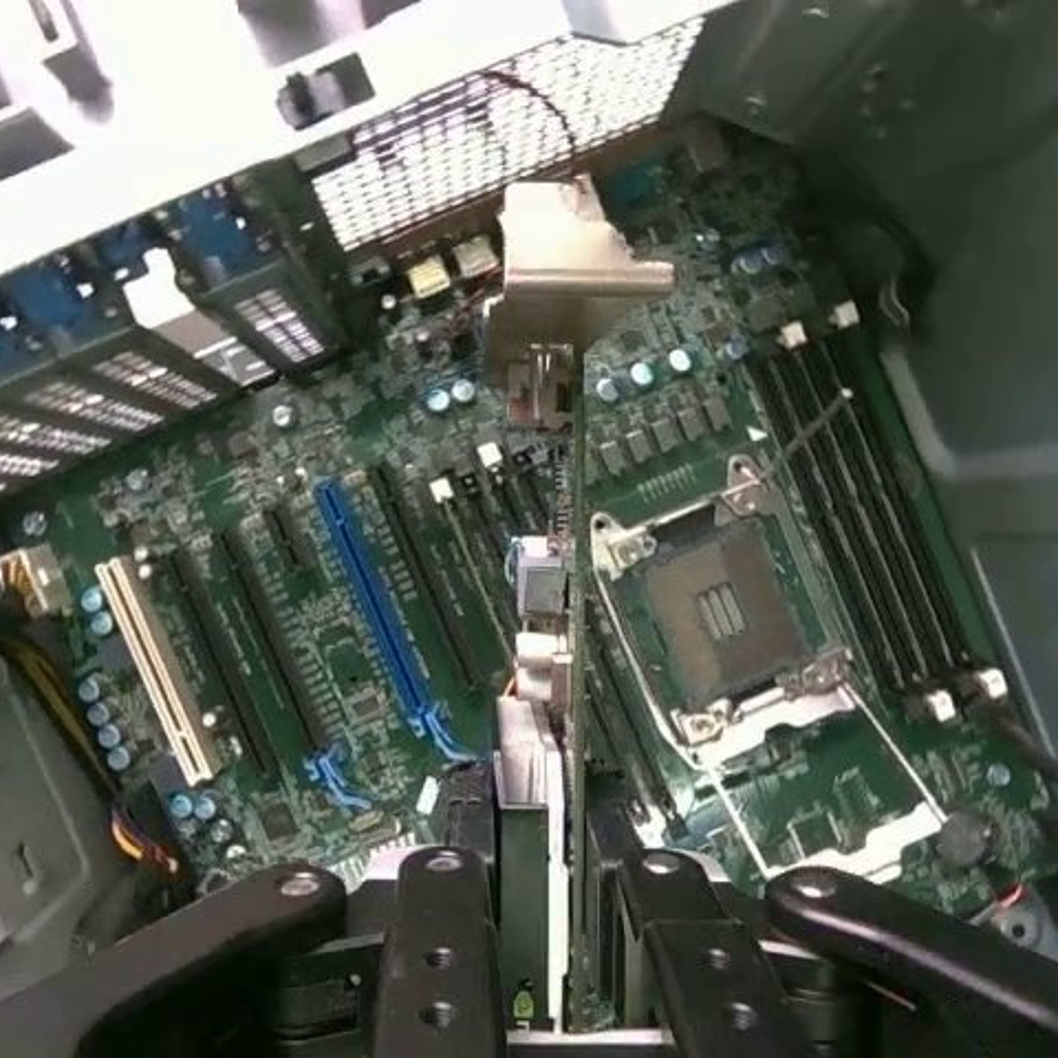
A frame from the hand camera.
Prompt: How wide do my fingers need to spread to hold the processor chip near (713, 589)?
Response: I'd put it at 1.9 inches.

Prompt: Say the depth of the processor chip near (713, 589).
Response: Depth: 12.6 inches.

